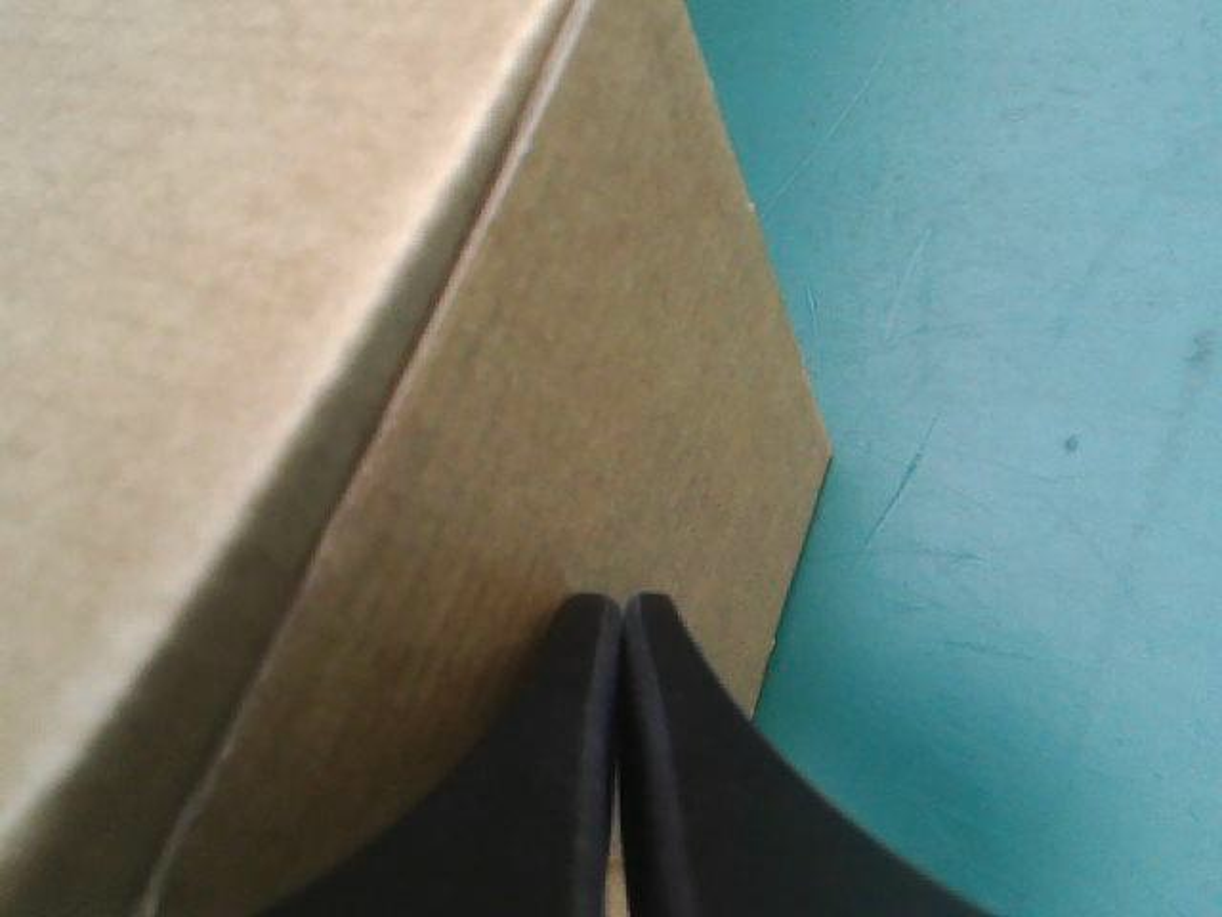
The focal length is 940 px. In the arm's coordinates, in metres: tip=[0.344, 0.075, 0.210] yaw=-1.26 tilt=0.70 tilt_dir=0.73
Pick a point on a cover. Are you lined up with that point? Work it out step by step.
Cover: at (210, 249)
Where the gripper would land if lowered straight down: (772, 670)
Gap right in the picture ~ -0.020 m
Gap up in the picture ~ 0.035 m
Picture right, in the arm's axes = (cos(yaw), sin(yaw)) = (cos(-1.26), sin(-1.26)) = (0.306, -0.952)
Picture up, in the arm's axes = (-sin(yaw), cos(yaw)) = (0.952, 0.306)
Move = gap right * picture right + gap up * picture up = -0.020 * (0.306, -0.952) + 0.035 * (0.952, 0.306) = (0.027, 0.030) m
New position = tip + move = (0.344, 0.075) + (0.027, 0.030) = (0.371, 0.105) m
Length of the move = sqrt(0.027**2 + 0.030**2) = 0.040 m
Lined up (within 0.02 m)? 0.040 >= 0.02, so no
